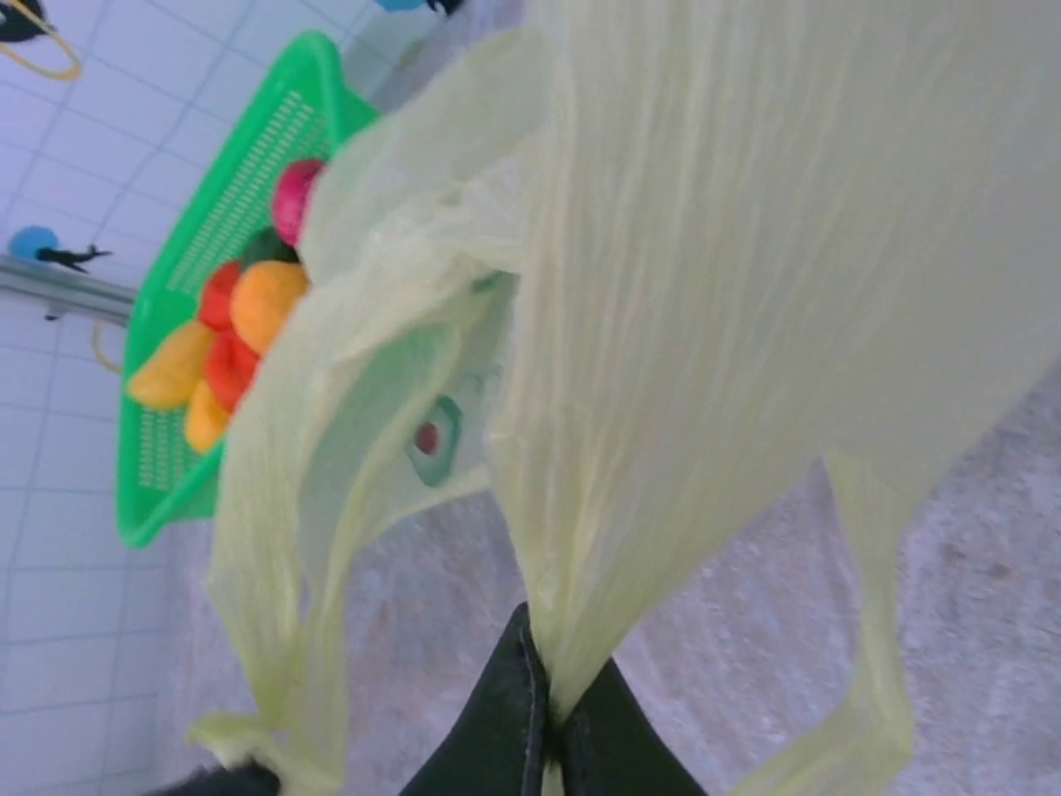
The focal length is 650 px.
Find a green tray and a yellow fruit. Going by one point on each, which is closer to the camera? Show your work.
Green tray: pixel (304, 111), depth ≈ 48.6 cm
Yellow fruit: pixel (163, 382), depth ≈ 56.1 cm
Comparison: 48.6 < 56.1
Closer: green tray
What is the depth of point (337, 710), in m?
0.227
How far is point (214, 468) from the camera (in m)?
0.421
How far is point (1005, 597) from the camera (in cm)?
20.2
